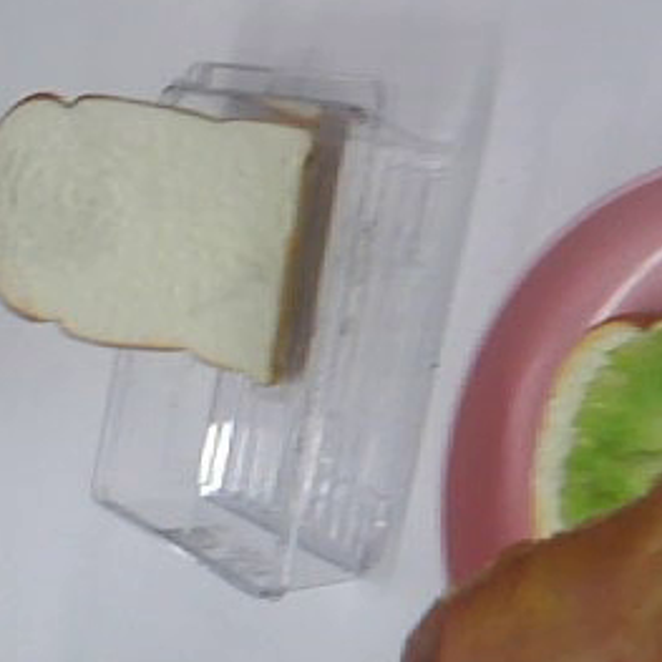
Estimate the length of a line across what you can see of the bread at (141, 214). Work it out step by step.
Actual span ~ 9.6 cm
Edges: (122, 346), (157, 107)
Span in pixels = sqrt((157 - 122)**2 + (346 - 107)**2) = 242 px
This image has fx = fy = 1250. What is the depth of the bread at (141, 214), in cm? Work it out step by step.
Distance = focal length * actual span / span in pixels = 1250 * 9.6 / 242 = 49.6 cm
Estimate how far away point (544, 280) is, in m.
0.40
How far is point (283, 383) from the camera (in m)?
0.53
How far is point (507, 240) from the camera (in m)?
0.45
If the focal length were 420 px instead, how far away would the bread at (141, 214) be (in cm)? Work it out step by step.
Distance = focal length * actual span / span in pixels = 420 * 9.6 / 242 = 16.7 cm
